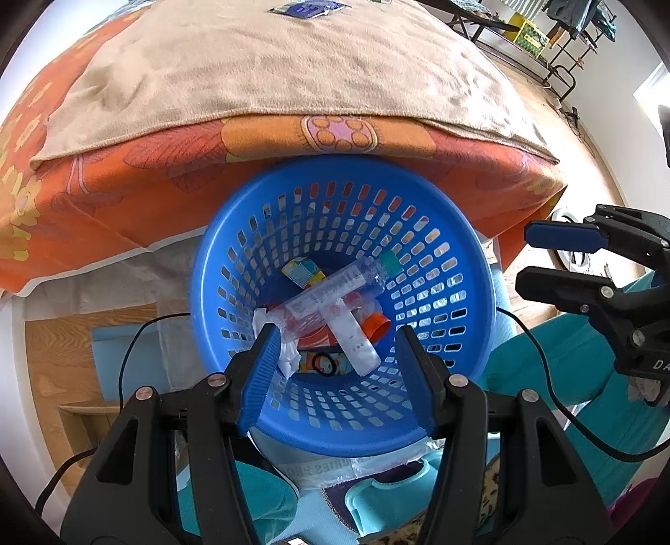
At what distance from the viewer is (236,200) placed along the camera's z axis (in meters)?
0.184

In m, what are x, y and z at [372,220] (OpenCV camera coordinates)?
(0.043, -0.053, 0.301)

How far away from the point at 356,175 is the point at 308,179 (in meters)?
0.047

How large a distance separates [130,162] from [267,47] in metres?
0.164

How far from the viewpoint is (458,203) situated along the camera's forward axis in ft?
1.018

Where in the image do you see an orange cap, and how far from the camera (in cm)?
(377,327), 36.0 cm

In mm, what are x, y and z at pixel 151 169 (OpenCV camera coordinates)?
(-123, -64, 132)

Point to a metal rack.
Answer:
[565, 71]

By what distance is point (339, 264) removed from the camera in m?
0.406

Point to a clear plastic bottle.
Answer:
(335, 293)

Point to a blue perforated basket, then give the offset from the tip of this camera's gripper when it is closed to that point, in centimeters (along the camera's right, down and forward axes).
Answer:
(473, 302), offset (13.0, 0.1, 8.8)

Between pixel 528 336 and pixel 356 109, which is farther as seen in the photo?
pixel 528 336

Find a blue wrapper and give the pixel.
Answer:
(307, 7)

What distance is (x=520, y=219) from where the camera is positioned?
1.114 ft

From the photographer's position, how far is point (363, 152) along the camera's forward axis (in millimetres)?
175

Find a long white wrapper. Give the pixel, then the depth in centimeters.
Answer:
(354, 340), 35.4 centimeters

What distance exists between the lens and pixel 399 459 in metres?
0.357

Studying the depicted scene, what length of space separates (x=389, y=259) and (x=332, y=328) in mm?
126

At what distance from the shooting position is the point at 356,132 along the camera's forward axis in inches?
6.47

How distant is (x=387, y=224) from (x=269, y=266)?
16.3 cm

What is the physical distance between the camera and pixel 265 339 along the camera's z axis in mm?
102

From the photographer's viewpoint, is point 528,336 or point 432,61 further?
point 528,336
